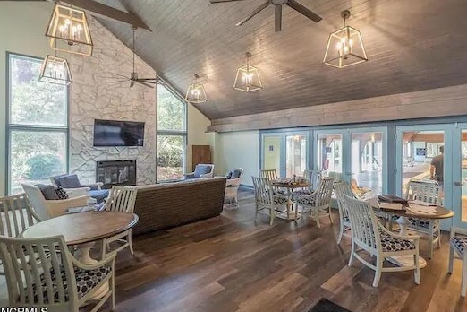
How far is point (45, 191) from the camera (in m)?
4.08
